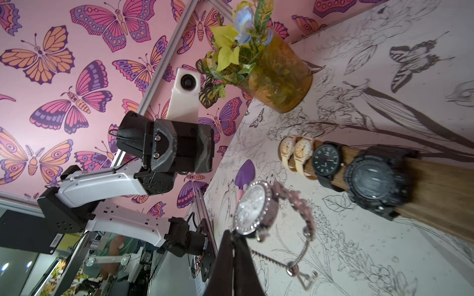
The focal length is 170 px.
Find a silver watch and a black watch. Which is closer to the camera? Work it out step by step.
Silver watch: at (255, 224), depth ≈ 8.5 cm
Black watch: at (379, 182), depth ≈ 15.8 cm
Depths: 8.5 < 15.8
Closer to the camera: silver watch
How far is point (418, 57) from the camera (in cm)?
26.0
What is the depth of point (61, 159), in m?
0.66
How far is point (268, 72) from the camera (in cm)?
41.0
